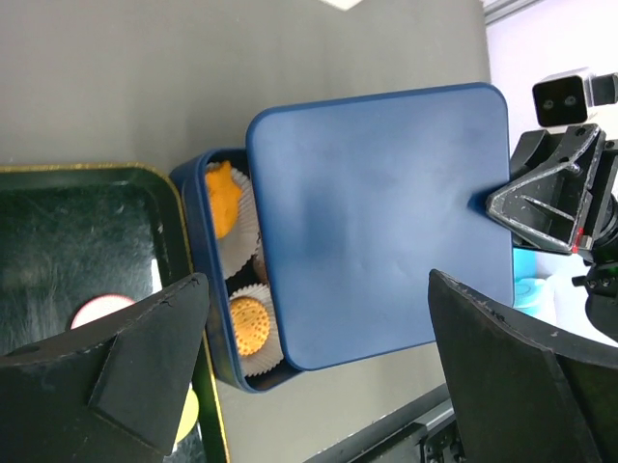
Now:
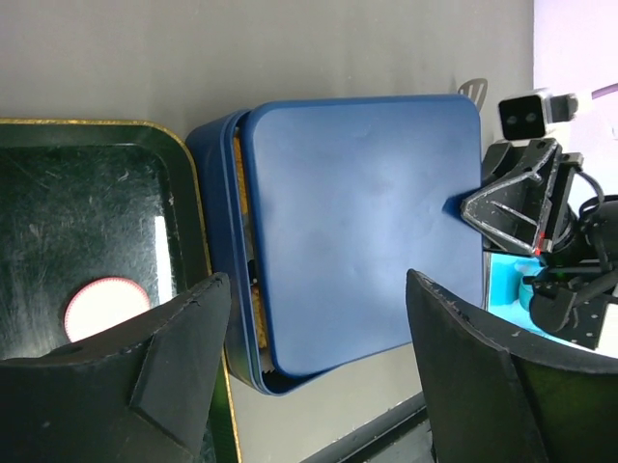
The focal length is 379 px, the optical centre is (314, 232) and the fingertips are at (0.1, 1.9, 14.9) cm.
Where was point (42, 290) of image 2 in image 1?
[52, 307]
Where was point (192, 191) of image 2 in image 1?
[178, 219]
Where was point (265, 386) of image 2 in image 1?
[246, 383]
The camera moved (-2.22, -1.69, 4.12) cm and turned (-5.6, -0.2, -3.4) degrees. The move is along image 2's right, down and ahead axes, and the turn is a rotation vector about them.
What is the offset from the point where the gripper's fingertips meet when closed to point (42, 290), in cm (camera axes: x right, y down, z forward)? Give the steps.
In image 1: (52, 307)
Lens distortion: small
Corrected for the turn = (52, 307) rotated by (5.6, 0.2, 3.4) degrees = (54, 254)
Shift in y = 254 - 290 = -36 px
Pixels from centre = 254 - 232 = 22 px
Depth = (focal length * move down - pixels from centre * move ahead) / shift = (379 * (-1.69) - 22 * 4.12) / (-36) = (-640.51 - 90.64) / (-36) = -731.15 / (-36) = 20.3 cm
Right of the camera: about -14.8 cm
Down from the camera: about 3.2 cm
From the fingertips = (right, down, depth) - fingertips = (-14.8, 3.2, 20.3) - (0.1, 1.9, 14.9) = (-14.9, 1.3, 5.4) cm
Between the fingers? no
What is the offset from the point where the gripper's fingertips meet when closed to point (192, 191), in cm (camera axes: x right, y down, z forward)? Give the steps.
In image 1: (178, 219)
Lens distortion: small
Corrected for the turn = (178, 219) rotated by (5.6, 0.2, 3.4) degrees = (180, 174)
Shift in y = 174 - 191 = -17 px
Pixels from centre = 174 - 232 = -58 px
Depth = (focal length * move down - pixels from centre * move ahead) / shift = (379 * (-1.69) - (-58) * 4.12) / (-17) = (-640.51 - (-238.96)) / (-17) = -401.55 / (-17) = 23.6 cm
Right of the camera = (x - centre x) * depth / focal length = (192 - 314) * 23.6 / 379 = -7.6 cm
Down from the camera = (y - centre y) * depth / focal length = (191 - 232) * 23.6 / 379 = -2.6 cm
From the fingertips = (right, down, depth) - fingertips = (-7.6, -2.6, 23.6) - (0.1, 1.9, 14.9) = (-7.7, -4.5, 8.7) cm
Between the fingers? no
